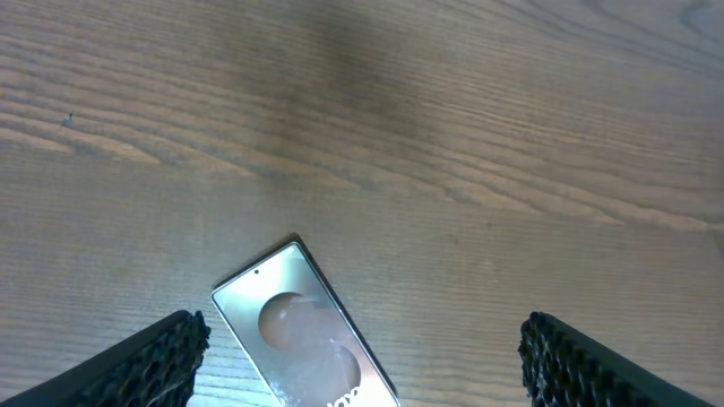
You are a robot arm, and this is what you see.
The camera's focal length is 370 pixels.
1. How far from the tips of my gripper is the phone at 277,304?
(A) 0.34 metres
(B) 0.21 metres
B
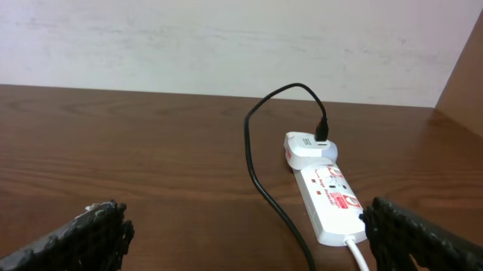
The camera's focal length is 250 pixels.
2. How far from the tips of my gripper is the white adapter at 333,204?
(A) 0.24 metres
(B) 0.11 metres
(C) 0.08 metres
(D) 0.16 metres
A
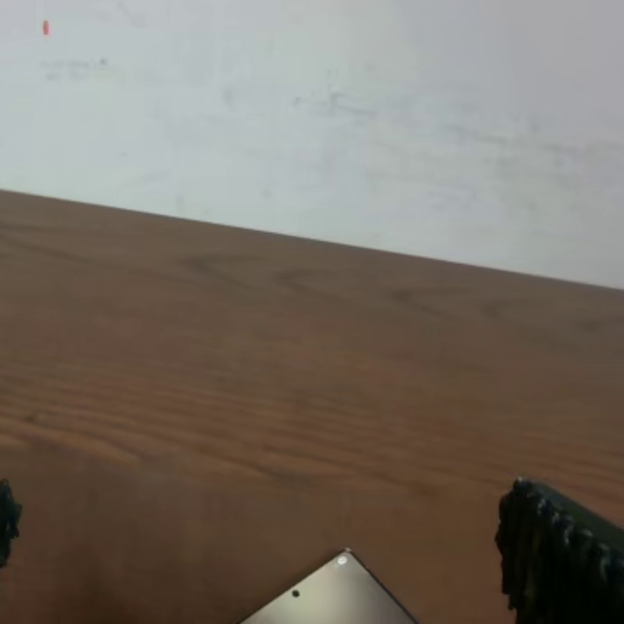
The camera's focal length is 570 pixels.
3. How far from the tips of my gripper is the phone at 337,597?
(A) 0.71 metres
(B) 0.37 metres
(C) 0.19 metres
C
